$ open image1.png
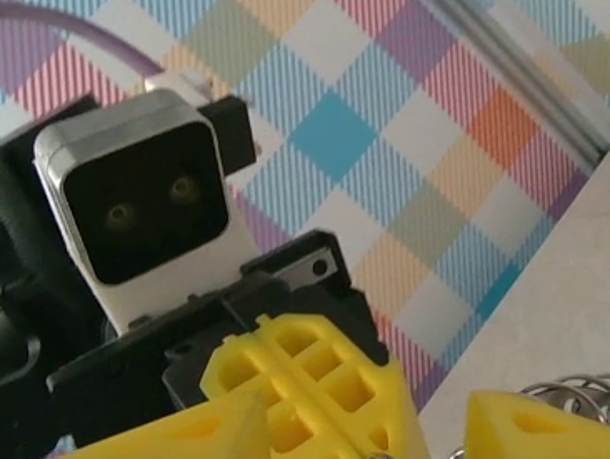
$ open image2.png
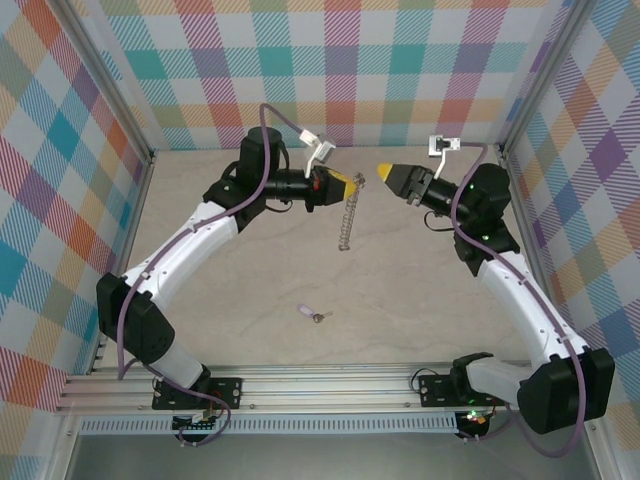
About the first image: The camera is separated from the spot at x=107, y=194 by 17 cm.
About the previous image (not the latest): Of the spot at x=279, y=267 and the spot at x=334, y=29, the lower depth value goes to the spot at x=279, y=267.
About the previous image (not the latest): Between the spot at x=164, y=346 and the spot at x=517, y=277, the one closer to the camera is the spot at x=164, y=346.
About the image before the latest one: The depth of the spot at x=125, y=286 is 20 cm.
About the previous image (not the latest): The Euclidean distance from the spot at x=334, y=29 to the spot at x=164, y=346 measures 69 cm.
